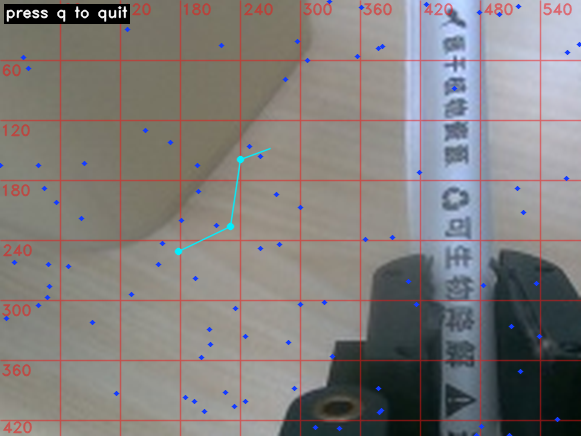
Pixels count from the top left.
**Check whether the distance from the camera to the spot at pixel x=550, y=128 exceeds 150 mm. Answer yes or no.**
yes

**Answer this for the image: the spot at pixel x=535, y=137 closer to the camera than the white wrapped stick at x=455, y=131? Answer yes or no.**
no

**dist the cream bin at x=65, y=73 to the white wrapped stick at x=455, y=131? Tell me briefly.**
Looks like 103 mm.

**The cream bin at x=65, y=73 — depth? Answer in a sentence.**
The depth is 169 mm.

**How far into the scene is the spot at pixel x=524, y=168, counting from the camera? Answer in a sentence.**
The spot at pixel x=524, y=168 sits about 209 mm away.

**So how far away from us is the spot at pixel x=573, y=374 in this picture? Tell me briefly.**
69 mm or so.

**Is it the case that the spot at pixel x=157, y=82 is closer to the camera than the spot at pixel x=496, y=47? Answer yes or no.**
yes

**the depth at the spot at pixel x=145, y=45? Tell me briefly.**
Looks like 184 mm.

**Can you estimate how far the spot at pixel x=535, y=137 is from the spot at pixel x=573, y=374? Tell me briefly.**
Estimated: 165 mm.

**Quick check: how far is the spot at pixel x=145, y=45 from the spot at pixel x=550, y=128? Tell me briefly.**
Just about 138 mm.

